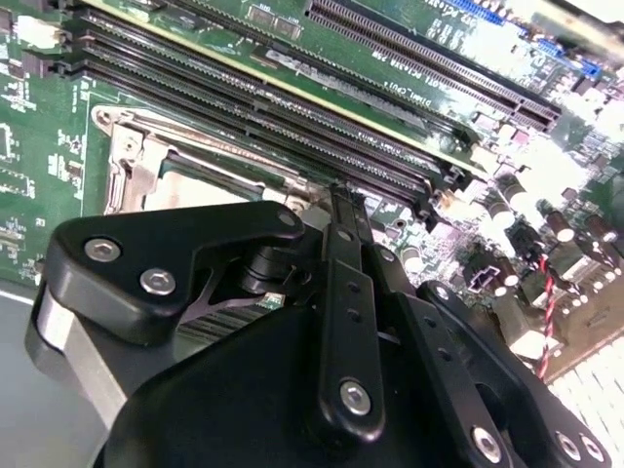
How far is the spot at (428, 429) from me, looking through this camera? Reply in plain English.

Roughly 7.2 cm.

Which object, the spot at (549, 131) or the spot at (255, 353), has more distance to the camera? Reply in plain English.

The more distant is the spot at (549, 131).

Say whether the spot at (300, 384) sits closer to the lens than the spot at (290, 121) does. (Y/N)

Y

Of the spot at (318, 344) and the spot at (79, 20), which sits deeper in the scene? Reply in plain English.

The spot at (79, 20), it's more distant.

